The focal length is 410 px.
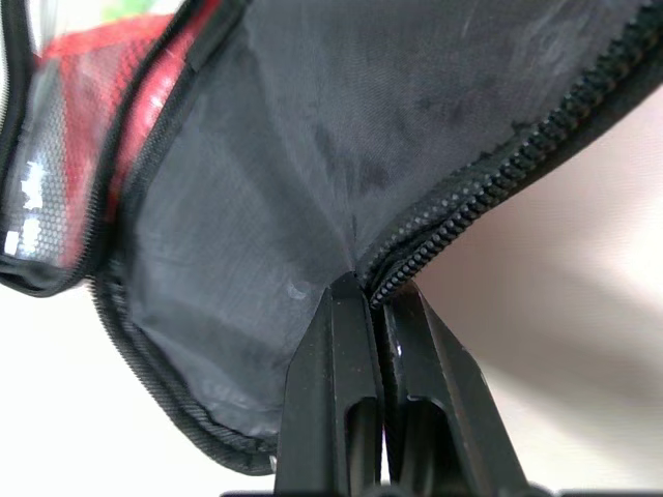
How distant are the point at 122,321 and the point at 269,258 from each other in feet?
0.256

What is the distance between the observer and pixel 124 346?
0.156 meters

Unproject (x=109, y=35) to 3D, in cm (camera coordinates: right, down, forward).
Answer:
(-9.0, -8.7, 16.5)

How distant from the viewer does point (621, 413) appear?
0.102 meters

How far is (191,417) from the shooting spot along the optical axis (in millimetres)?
135

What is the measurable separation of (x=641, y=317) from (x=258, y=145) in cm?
11.8

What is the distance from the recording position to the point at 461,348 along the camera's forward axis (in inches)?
2.68

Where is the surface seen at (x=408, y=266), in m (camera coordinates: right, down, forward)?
(0.014, 0.003, 0.073)

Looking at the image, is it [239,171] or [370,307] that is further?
[239,171]

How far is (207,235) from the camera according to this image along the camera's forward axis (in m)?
0.139

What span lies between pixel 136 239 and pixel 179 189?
3.1cm

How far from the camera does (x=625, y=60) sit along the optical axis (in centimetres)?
6.2

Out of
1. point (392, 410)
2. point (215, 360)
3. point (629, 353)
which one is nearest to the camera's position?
point (392, 410)

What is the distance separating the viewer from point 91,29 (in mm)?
173

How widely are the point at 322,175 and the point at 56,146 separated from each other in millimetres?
140

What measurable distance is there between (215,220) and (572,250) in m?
0.107

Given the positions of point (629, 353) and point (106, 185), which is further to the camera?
point (106, 185)

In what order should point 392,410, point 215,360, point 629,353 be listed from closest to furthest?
point 392,410, point 629,353, point 215,360

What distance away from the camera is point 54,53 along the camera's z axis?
0.186m

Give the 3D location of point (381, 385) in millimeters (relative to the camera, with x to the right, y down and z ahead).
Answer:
(8, 21, 63)

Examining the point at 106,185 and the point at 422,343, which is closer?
the point at 422,343

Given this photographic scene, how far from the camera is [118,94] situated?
161mm

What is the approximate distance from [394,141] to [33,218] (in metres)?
0.174
